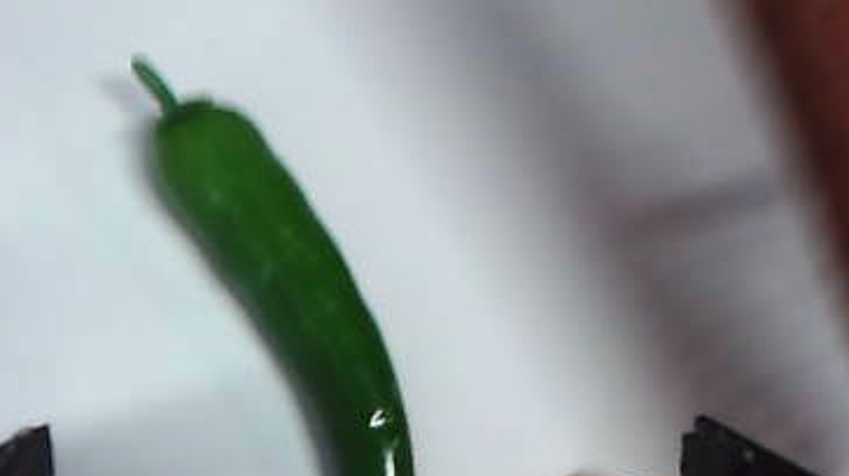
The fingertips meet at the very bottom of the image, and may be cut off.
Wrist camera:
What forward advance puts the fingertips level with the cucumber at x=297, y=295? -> 5.8 inches
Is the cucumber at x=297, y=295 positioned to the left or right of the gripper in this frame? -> Left
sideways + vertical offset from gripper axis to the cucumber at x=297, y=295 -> 0.8 inches to the left, 1.6 inches down
